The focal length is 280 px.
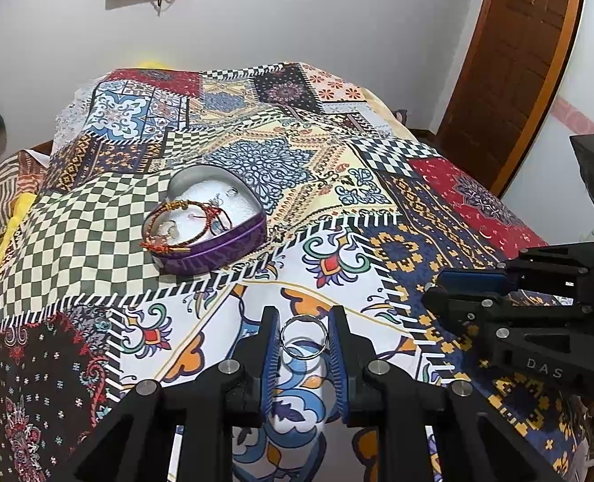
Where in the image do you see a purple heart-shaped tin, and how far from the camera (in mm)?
[211, 225], 204 mm

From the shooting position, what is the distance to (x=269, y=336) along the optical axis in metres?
0.100

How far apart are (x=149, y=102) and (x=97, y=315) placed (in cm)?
43.9

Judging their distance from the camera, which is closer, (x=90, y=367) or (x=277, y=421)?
(x=277, y=421)

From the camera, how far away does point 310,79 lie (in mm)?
654

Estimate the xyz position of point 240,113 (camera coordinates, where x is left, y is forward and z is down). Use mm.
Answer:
(118, 517, -264)

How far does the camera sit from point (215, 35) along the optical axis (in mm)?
1005

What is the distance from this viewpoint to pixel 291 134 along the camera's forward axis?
0.345 meters

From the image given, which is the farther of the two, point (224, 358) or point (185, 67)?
point (185, 67)

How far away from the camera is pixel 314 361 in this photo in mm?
137

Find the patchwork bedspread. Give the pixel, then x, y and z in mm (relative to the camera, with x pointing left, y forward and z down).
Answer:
[349,207], at (-43, 224, -28)

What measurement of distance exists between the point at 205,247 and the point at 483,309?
185 mm

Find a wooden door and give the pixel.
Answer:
[515, 61]

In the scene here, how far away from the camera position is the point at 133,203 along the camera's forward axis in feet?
0.798

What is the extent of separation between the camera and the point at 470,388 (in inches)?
2.40

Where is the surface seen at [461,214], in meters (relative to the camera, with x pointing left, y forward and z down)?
(-0.188, 0.275, -0.032)

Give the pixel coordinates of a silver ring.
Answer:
[303,337]

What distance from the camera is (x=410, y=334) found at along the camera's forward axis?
5.87 inches

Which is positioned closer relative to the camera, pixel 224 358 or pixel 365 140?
pixel 224 358

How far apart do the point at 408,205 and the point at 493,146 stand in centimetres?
177.2

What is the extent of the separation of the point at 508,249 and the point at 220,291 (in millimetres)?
282
